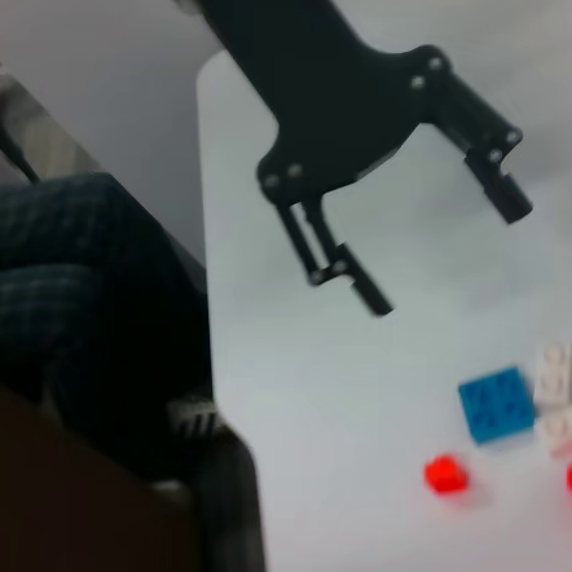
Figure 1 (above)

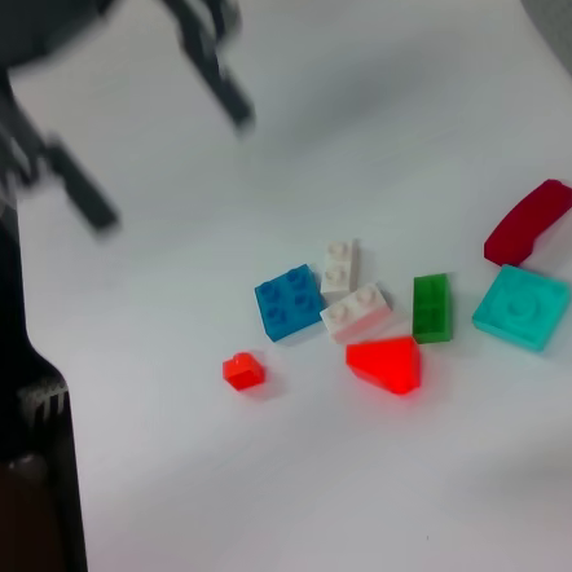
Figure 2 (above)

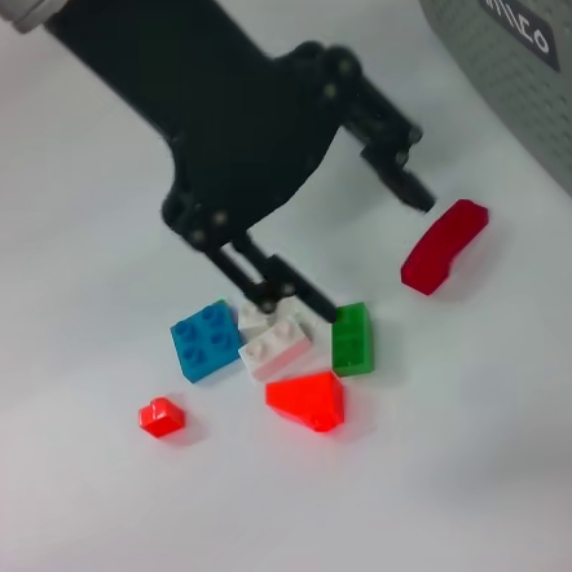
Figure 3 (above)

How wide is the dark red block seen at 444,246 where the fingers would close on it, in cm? Roughly 1.8 cm.
